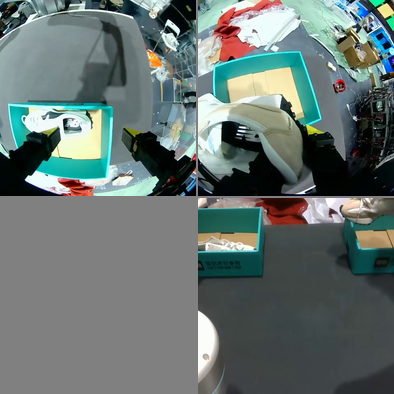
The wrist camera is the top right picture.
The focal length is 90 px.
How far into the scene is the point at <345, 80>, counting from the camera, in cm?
180.2 cm
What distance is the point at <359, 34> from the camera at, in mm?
2624 mm
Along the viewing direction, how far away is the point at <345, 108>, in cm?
166.4 cm
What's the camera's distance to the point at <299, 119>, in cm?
42.9 cm
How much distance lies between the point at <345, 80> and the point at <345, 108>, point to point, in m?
0.671 m
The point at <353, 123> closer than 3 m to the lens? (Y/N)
Y
